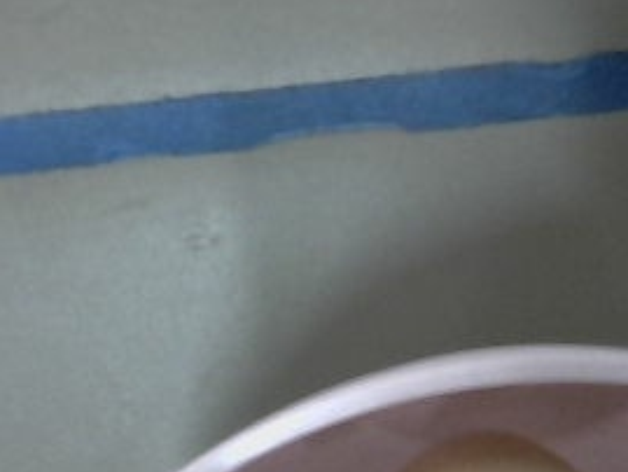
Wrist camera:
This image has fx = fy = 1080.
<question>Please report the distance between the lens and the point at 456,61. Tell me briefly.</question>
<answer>Approximately 0.179m.</answer>
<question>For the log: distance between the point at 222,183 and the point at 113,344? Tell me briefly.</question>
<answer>Straight line: 0.034m.</answer>
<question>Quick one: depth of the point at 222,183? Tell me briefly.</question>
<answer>Approximately 0.186m.</answer>
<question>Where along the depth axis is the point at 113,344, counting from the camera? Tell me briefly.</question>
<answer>Somewhere near 0.192m.</answer>
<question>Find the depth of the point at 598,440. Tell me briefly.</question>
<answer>It's 0.173m away.</answer>
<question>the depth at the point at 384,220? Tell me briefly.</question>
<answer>0.184m, roughly.</answer>
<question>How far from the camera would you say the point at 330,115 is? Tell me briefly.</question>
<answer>Roughly 0.183m.</answer>
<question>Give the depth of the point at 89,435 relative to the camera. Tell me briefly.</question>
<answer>Roughly 0.195m.</answer>
